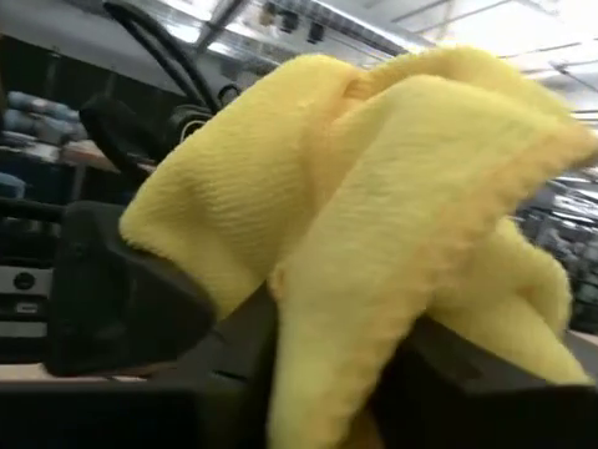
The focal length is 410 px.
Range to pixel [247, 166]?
4 inches
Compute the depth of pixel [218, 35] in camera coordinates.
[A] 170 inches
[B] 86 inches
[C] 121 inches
[A] 170 inches
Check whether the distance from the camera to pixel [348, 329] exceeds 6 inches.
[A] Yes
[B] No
[B] No
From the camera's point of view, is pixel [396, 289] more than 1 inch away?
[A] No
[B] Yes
[B] Yes
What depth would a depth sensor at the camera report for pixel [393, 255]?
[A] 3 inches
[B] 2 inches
[A] 3 inches
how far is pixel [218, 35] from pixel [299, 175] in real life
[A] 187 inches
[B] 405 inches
[A] 187 inches
